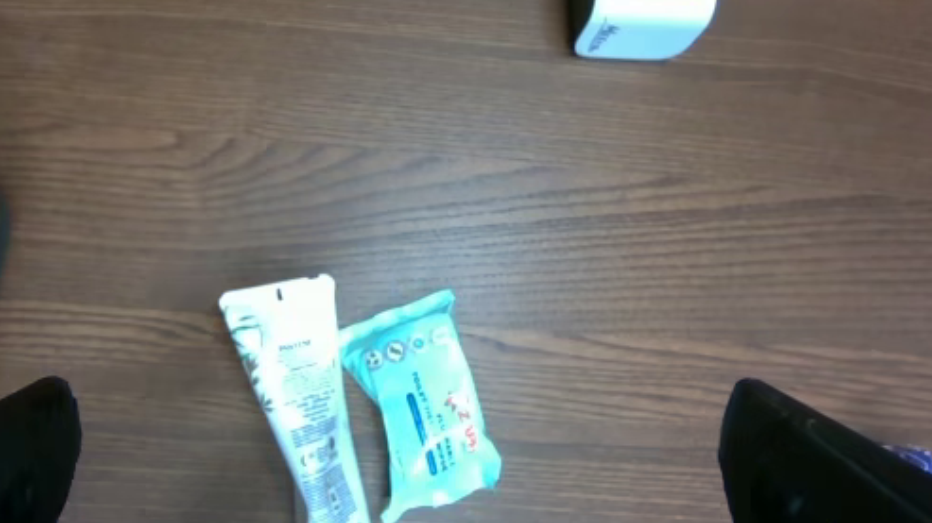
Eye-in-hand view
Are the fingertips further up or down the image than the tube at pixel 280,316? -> down
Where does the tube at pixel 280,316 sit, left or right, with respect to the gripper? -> left
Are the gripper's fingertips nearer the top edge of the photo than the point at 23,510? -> yes
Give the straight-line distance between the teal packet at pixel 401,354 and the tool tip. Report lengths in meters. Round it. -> 0.30 m
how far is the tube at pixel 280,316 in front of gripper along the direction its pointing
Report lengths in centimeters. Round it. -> 24 cm
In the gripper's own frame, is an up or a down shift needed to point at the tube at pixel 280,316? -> down
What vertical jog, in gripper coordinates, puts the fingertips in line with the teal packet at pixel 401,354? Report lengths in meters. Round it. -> down: 0.19 m
